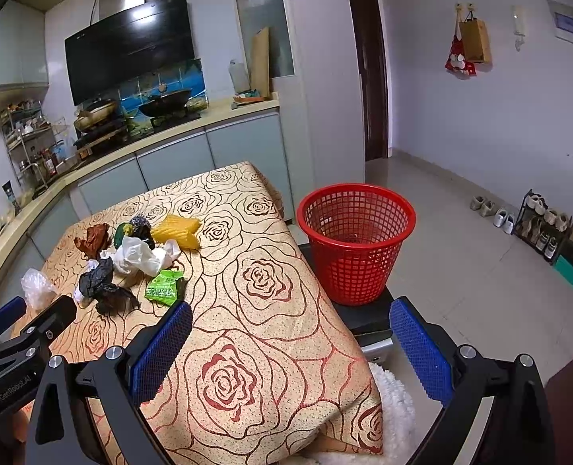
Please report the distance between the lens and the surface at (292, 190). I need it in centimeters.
141 cm.

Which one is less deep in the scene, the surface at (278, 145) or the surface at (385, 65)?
The surface at (278, 145).

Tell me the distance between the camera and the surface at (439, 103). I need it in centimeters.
155 cm.

